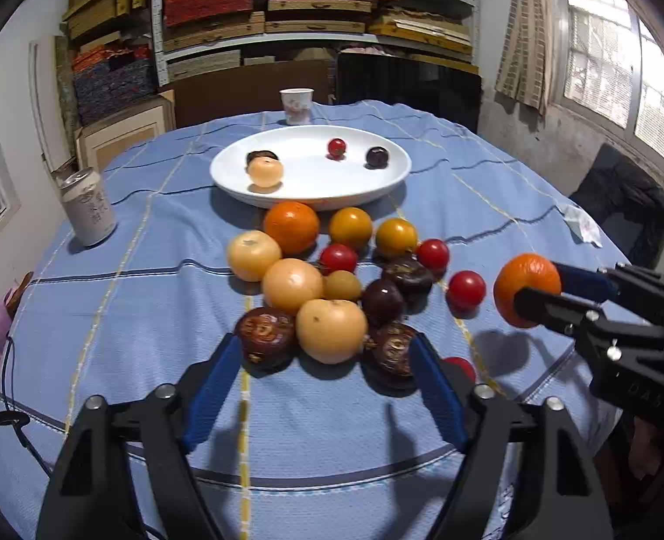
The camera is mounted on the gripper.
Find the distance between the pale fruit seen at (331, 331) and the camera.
0.144 metres

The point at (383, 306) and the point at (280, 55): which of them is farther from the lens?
The point at (280, 55)

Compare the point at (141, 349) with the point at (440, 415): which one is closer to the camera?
The point at (440, 415)

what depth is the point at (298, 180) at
0.324 metres

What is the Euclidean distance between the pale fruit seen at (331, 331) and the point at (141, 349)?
0.142 metres

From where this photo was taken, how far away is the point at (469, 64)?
1.189 metres

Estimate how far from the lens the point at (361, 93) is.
1.202 metres

